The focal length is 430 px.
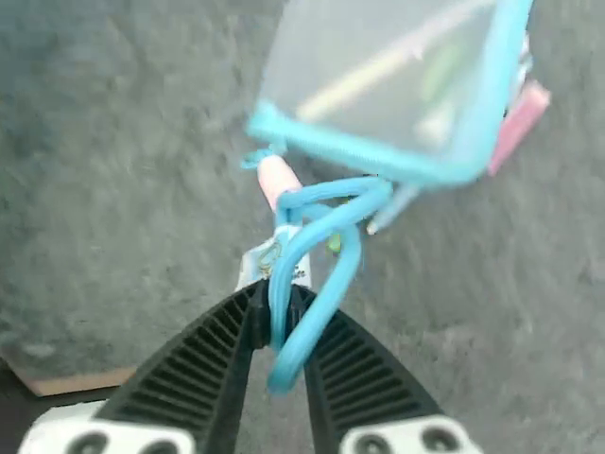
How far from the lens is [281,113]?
0.241 meters

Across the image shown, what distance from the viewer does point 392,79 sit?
253 millimetres

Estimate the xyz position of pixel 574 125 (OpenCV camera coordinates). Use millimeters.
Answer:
(172, -67, 280)

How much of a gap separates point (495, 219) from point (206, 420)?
243 mm

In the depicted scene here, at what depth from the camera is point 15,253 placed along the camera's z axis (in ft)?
0.735

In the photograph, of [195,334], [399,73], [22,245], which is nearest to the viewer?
[195,334]

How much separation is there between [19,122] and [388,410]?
230 millimetres

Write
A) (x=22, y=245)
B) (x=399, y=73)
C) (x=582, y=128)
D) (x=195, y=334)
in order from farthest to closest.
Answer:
(x=582, y=128) → (x=399, y=73) → (x=22, y=245) → (x=195, y=334)

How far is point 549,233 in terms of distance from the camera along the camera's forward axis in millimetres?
285

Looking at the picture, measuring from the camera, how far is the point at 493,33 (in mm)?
258

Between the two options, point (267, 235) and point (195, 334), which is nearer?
point (195, 334)

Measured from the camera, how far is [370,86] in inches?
9.86

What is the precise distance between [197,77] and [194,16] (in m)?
0.031

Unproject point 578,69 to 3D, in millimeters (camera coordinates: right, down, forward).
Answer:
(172, -102, 276)

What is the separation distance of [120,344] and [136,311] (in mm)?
21

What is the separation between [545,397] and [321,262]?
19.1cm

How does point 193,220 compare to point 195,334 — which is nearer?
point 195,334

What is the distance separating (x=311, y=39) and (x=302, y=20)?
1.1 cm

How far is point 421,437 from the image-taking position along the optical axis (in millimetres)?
74

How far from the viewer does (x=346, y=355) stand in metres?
0.101

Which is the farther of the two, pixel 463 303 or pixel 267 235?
pixel 463 303

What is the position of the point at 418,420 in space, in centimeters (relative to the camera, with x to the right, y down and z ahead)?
(2.0, 3.5, 7.8)

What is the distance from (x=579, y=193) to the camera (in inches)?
11.27
